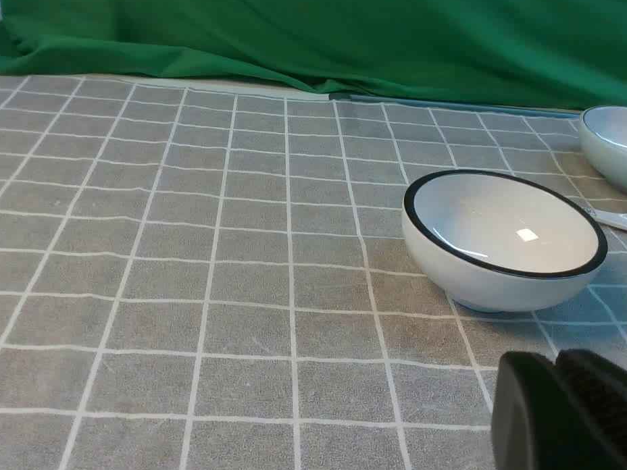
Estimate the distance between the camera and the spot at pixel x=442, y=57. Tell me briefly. Roughly 61 cm from the viewpoint.
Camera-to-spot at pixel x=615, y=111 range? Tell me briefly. Close to 56 cm.
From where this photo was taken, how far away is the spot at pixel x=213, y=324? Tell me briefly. Roughly 33 cm.
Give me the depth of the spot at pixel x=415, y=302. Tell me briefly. Estimated at 36 cm.
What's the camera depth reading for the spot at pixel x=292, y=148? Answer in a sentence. The camera is 51 cm from the spot at pixel x=292, y=148.
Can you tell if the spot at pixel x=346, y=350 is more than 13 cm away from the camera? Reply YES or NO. YES.
